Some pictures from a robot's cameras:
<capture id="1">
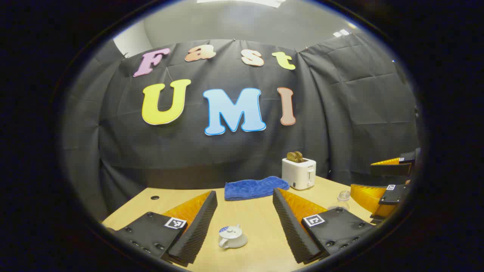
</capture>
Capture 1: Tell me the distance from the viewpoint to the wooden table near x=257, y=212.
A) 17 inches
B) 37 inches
A

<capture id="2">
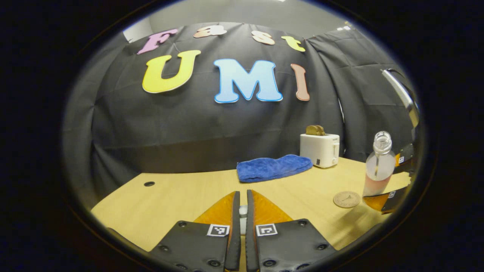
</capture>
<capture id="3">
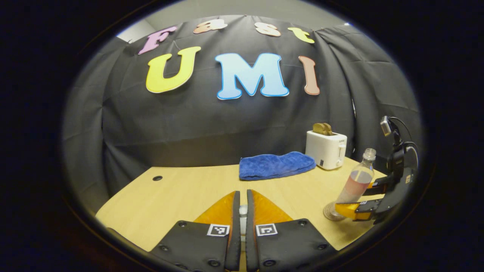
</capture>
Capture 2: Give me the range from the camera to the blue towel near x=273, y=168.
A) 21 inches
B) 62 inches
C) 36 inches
A

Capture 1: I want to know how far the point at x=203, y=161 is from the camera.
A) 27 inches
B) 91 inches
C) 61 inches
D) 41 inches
A

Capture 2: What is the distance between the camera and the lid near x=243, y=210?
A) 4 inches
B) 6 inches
A

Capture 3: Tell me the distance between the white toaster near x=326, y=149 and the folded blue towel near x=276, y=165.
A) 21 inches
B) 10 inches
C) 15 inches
B

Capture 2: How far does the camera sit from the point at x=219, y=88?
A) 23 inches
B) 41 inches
A

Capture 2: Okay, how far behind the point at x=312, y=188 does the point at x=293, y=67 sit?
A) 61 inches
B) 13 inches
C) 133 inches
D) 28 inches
B

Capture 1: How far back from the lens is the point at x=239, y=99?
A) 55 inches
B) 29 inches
B

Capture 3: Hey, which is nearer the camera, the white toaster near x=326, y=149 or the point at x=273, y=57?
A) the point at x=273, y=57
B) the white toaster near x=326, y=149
B

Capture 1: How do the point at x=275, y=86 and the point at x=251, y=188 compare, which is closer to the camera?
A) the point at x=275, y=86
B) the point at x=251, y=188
B

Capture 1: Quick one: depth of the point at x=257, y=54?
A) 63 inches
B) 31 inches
B

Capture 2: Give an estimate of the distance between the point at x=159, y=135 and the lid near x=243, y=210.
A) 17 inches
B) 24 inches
B

